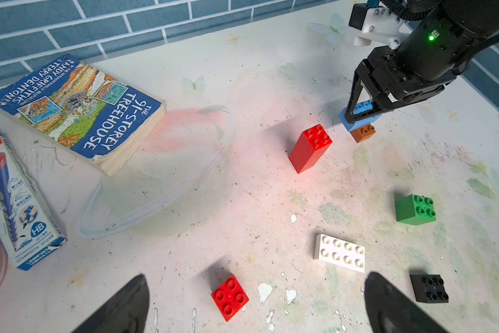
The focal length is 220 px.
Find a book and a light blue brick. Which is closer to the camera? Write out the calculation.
Book: at (92, 113), depth ≈ 32.9 cm
Light blue brick: at (109, 1), depth ≈ 37.7 cm
Compare the depths: 32.9 < 37.7
Closer to the camera: book
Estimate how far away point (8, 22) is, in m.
0.34
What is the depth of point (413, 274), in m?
0.32
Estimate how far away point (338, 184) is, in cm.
36.0
